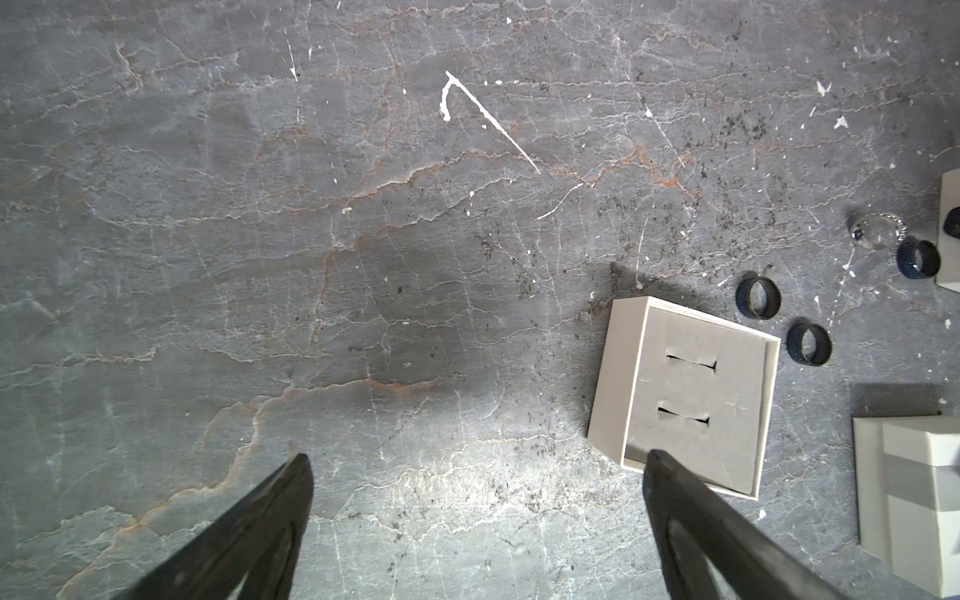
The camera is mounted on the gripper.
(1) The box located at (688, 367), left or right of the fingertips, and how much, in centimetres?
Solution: 10.1 centimetres to the right
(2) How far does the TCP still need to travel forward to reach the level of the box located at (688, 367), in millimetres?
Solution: approximately 66 millimetres
